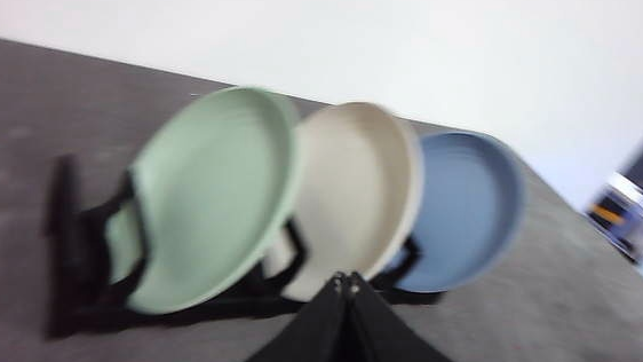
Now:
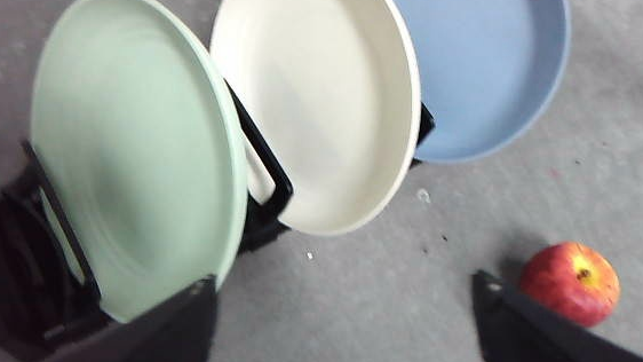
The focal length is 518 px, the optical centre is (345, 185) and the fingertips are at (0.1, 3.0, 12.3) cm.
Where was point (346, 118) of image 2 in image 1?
[358, 219]
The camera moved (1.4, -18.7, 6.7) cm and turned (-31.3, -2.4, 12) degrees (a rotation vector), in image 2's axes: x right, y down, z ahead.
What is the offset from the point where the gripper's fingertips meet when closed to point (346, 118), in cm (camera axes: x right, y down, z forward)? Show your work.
Match in image 1: (358, 219)
Lens distortion: small
With the camera's turn undone = (358, 219) rotated by (31.3, 2.4, -12) degrees = (358, -90)
Disparity in y = -90 - 118 = -208 px
Pixels from centre = -90 - 185 = -275 px
Depth = (focal length * move down - pixels from centre * move ahead) / disparity = (518 * (-18.7) - (-275) * 6.7) / (-208) = (-9686.6 - (-1842.5)) / (-208) = -7844.1 / (-208) = 37.7 cm
Right of the camera = (x - centre x) * depth / focal length = (346 - 345) * 37.7 / 518 = 0.1 cm
Down from the camera = (y - centre y) * depth / focal length = (118 - 185) * 37.7 / 518 = -4.9 cm
Offset = (right, down, depth) - fingertips = (0.1, -4.9, 37.7) - (0.1, 3.0, 12.3) = (0.0, -7.9, 25.4) cm
Between the fingers? no
